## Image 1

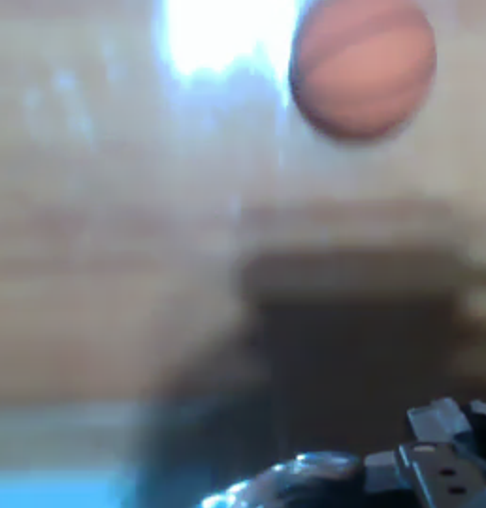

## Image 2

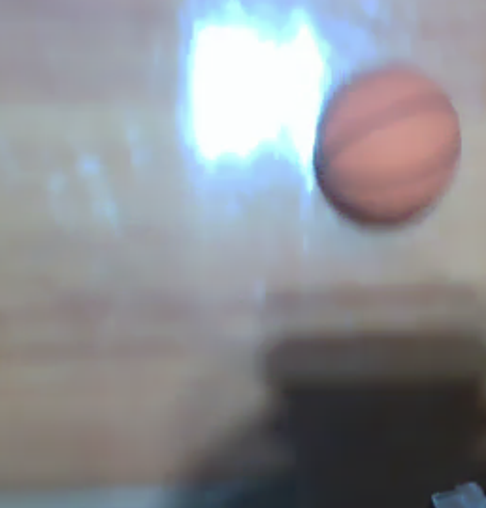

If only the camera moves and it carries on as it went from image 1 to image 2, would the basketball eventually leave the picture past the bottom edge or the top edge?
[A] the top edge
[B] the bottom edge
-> B
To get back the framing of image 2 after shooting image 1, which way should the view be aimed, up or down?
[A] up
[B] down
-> A
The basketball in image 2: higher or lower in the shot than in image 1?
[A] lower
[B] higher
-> A
